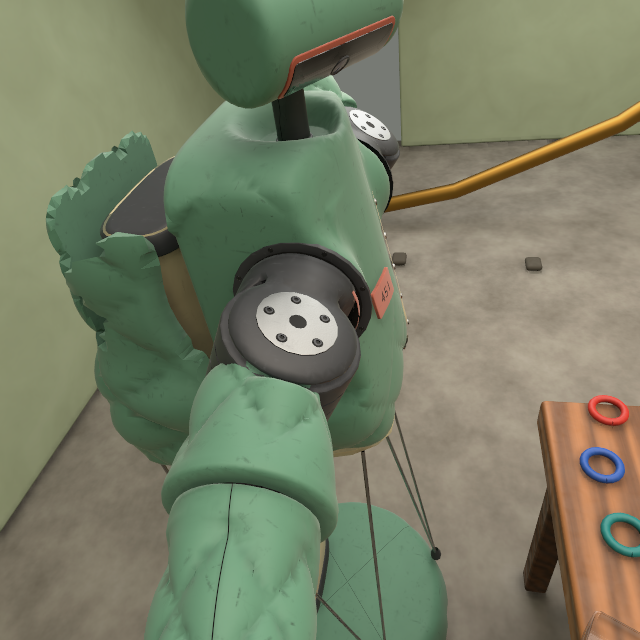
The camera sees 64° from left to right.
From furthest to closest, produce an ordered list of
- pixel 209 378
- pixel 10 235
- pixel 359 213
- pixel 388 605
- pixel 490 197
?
pixel 490 197, pixel 10 235, pixel 388 605, pixel 359 213, pixel 209 378

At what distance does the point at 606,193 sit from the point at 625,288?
3.200 feet

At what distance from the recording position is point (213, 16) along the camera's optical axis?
0.436 m

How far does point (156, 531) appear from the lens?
1.812 meters

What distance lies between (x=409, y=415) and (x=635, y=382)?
2.971ft

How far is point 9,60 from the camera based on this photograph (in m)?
1.864

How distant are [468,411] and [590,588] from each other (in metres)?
1.203

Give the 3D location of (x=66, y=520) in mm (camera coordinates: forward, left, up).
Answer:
(1893, 936, -740)

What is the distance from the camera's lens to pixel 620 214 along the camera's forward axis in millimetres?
2961

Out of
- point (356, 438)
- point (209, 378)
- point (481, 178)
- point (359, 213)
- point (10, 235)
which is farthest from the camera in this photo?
point (481, 178)

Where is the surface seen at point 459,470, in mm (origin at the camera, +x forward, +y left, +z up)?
(1842, -501, -541)

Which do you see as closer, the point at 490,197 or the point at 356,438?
the point at 356,438

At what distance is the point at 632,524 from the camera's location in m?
0.904

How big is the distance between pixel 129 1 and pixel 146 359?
2.626m

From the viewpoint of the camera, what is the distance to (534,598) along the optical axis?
1.494 m

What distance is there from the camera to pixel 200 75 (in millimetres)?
3325

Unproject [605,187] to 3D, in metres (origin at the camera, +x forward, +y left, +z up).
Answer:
(3.213, -1.790, 0.831)

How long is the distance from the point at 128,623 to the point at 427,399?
51.60 inches

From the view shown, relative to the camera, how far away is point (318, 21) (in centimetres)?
44.2

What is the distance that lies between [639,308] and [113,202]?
2411 millimetres

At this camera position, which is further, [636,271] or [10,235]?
[636,271]

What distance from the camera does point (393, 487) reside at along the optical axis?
182.4cm

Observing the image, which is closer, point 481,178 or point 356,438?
point 356,438
